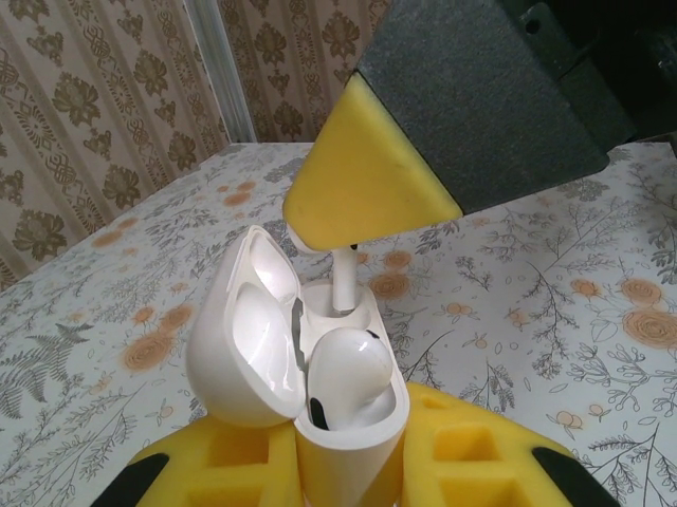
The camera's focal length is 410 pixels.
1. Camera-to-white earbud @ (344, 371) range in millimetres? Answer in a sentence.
Looking through the camera, the white earbud @ (344, 371) is about 69 millimetres away.
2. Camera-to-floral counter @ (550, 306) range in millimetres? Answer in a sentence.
Looking through the camera, the floral counter @ (550, 306) is about 324 millimetres away.
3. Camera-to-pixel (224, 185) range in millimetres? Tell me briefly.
Looking through the camera, pixel (224, 185) is about 643 millimetres away.
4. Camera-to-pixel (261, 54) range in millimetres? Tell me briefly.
Looking through the camera, pixel (261, 54) is about 754 millimetres away.
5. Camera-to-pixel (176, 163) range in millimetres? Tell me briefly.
Looking through the camera, pixel (176, 163) is about 743 millimetres away.
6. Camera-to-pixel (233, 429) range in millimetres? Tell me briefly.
Looking through the camera, pixel (233, 429) is about 68 millimetres away.
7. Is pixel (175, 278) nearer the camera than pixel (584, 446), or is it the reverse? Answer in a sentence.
Between pixel (175, 278) and pixel (584, 446), the one that comes first in depth is pixel (584, 446).
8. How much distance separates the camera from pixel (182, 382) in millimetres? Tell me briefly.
The range from the camera to pixel (182, 382) is 324 millimetres.
